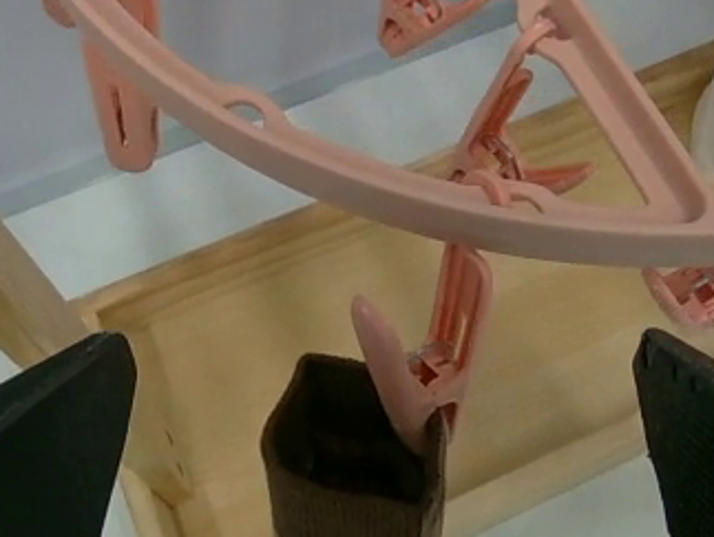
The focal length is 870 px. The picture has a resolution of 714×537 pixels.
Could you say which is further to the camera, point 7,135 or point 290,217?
point 7,135

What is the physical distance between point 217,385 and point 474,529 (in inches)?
7.65

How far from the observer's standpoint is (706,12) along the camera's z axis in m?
0.717

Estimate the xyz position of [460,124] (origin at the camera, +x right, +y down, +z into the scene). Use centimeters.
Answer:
(8.2, -11.4, 68.0)

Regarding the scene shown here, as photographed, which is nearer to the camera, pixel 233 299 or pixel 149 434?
pixel 149 434

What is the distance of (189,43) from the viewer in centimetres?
63.7

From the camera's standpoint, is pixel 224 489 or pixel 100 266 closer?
pixel 224 489

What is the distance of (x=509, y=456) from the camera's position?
21.70 inches

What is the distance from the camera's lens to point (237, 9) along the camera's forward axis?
0.630 meters

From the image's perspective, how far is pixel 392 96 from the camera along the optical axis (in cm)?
69.8

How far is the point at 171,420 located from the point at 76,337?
0.207 m

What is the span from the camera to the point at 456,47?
716 millimetres

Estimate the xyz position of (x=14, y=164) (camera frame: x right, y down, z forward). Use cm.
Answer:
(-26.6, -8.1, 67.0)

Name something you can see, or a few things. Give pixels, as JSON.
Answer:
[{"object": "pink ring hanger", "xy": [390, 193]}]

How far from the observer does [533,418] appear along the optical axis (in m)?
0.561

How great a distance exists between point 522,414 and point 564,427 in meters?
0.028

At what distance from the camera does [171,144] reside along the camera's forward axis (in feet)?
2.261

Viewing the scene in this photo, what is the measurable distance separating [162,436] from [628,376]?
30.1 cm
